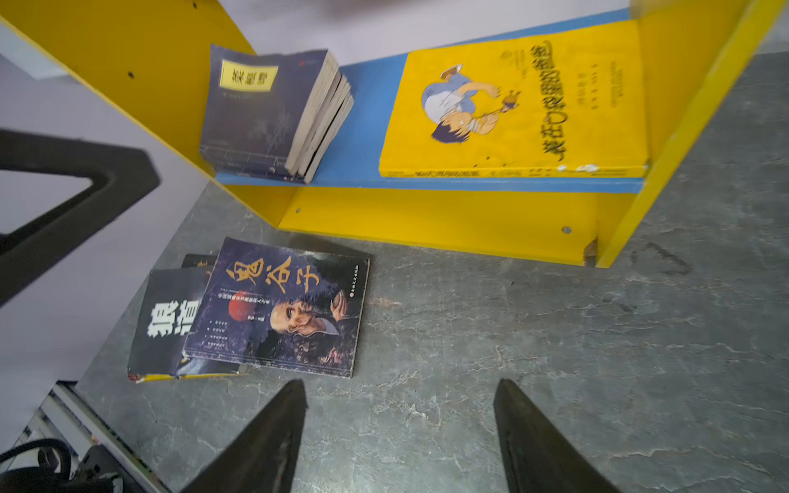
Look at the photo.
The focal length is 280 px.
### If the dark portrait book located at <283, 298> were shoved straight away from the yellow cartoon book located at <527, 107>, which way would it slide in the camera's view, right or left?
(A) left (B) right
A

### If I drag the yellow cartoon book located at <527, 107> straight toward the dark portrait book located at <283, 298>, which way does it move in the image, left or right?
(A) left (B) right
A

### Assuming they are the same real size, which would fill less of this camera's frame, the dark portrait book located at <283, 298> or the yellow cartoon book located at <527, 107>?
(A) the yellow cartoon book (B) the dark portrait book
B

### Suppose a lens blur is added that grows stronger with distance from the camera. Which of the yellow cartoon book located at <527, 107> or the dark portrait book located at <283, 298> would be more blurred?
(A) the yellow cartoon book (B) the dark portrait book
B

